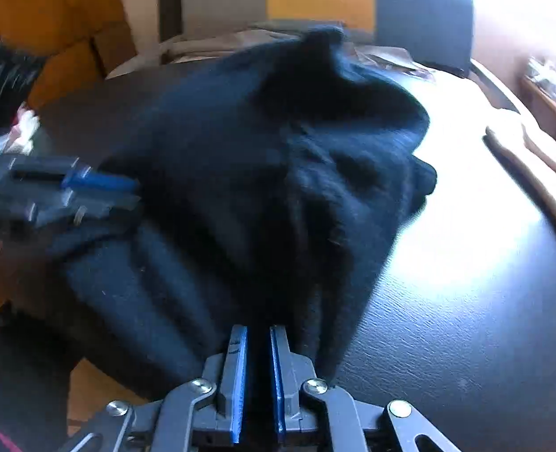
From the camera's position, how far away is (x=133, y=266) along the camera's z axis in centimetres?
13.7

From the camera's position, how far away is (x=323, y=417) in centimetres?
5.9

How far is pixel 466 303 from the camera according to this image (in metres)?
0.138

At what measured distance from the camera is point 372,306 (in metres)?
0.143

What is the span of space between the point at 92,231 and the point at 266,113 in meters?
0.131

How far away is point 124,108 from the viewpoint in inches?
14.23

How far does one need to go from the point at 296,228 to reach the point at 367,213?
35 mm

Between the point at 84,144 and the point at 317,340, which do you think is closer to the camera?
the point at 317,340

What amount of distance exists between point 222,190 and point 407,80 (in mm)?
415

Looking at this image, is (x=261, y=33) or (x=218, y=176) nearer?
(x=218, y=176)

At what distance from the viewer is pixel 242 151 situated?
0.154m

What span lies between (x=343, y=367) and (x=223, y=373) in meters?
0.071

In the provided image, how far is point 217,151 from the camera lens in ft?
0.512

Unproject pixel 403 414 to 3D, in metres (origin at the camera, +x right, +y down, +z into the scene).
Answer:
(0.035, 0.049, 0.056)

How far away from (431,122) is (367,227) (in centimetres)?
25.8

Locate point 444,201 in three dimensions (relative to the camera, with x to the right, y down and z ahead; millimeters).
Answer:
(137, -24, 195)

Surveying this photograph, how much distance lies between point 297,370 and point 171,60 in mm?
1072

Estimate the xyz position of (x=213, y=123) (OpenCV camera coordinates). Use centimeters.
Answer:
(-4.0, -6.8, 16.6)

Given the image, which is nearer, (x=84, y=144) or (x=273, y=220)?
(x=273, y=220)

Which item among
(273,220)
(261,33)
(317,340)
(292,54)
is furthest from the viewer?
(261,33)

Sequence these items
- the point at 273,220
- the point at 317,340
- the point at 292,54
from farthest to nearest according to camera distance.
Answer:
the point at 292,54 → the point at 273,220 → the point at 317,340

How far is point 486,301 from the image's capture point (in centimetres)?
13.7

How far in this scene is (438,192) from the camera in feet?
0.663
